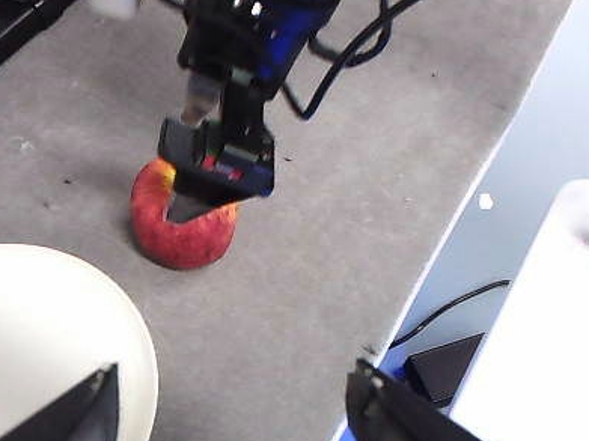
Estimate how far the red apple sits to the left or right of the gripper tips.
[A] left by 2.8 cm [B] right by 2.8 cm
Answer:
[A] left by 2.8 cm
gripper pushed 61 cm where it points... still short of the red apple?
[A] Yes [B] No
Answer:
[B] No
